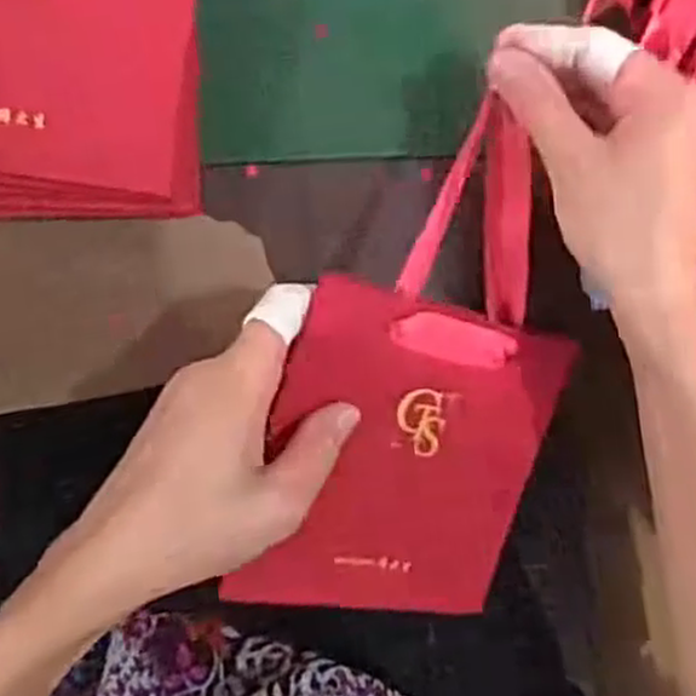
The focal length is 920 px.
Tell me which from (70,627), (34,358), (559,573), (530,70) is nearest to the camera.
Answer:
(70,627)

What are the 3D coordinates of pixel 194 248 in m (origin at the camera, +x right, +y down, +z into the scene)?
(-0.068, -0.044, 0.412)

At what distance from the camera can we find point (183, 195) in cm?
38.5

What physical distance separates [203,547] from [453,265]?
0.554 feet

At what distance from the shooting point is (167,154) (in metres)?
0.375

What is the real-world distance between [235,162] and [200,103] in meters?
0.029

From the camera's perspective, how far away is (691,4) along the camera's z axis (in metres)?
0.394

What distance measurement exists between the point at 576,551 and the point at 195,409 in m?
0.370

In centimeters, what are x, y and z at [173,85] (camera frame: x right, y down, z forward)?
(-7.0, -10.6, 37.4)

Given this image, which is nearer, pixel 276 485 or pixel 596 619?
pixel 276 485

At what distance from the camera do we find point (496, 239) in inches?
15.78

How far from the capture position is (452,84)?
411mm

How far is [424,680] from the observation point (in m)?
0.505

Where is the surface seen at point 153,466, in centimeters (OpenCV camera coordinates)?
(-7.0, 4.3, 33.5)

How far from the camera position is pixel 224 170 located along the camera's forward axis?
408 mm

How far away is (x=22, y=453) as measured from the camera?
0.536 meters

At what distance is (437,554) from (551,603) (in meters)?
0.202

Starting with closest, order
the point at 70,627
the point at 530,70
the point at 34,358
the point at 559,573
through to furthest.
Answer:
the point at 70,627 < the point at 530,70 < the point at 34,358 < the point at 559,573

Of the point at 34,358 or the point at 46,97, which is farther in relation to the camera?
the point at 34,358

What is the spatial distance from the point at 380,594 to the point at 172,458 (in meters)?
0.128

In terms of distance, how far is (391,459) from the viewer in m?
0.401

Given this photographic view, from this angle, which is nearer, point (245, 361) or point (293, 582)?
point (245, 361)

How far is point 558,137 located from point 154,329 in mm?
194
